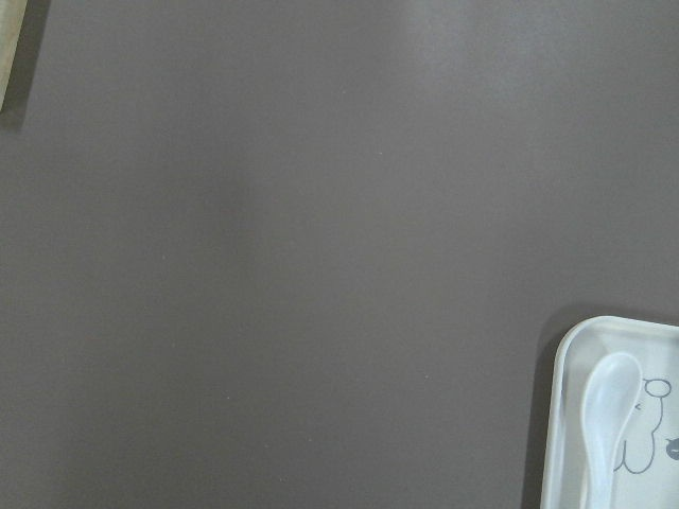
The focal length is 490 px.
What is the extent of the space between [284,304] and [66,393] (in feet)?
0.435

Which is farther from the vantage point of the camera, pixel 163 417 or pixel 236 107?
pixel 236 107

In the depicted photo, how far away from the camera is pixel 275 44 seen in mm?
316

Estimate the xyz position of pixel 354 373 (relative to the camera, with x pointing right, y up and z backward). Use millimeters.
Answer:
(9, -71, -302)

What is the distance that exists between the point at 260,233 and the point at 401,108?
0.405ft

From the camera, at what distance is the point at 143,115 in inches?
11.80

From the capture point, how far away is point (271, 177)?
0.307m

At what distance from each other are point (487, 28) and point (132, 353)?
1.022 feet

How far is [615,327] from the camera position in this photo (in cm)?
32.4

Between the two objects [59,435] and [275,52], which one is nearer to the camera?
[59,435]

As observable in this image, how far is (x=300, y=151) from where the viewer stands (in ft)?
1.020

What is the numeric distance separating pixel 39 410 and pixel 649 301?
388mm

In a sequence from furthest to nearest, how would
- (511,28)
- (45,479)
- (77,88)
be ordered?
(511,28)
(77,88)
(45,479)

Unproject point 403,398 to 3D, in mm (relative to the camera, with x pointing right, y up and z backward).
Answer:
(39, -87, -305)

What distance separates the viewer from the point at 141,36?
0.998 ft

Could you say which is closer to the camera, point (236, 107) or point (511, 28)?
point (236, 107)

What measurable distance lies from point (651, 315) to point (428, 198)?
0.173 m

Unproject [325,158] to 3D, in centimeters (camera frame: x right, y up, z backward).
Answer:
(-0.9, 6.3, -31.3)

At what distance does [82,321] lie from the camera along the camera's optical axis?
0.284m

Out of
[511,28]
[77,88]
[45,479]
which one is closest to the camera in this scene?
[45,479]

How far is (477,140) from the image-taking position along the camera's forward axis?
328mm

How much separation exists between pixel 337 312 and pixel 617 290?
0.627ft

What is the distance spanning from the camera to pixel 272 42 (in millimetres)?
315
